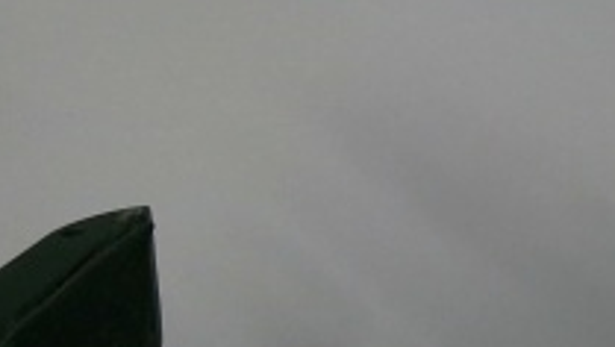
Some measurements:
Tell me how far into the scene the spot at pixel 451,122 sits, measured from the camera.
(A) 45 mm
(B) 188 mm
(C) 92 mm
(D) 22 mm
B
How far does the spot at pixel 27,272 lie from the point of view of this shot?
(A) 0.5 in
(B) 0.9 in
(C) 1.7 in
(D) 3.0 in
D
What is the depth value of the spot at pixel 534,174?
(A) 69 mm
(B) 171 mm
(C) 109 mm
B
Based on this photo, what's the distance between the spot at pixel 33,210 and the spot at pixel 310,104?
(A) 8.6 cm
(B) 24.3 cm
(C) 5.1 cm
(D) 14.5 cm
A
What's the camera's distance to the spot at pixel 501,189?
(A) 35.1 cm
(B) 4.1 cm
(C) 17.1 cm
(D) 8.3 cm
C
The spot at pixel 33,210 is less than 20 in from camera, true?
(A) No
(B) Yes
B
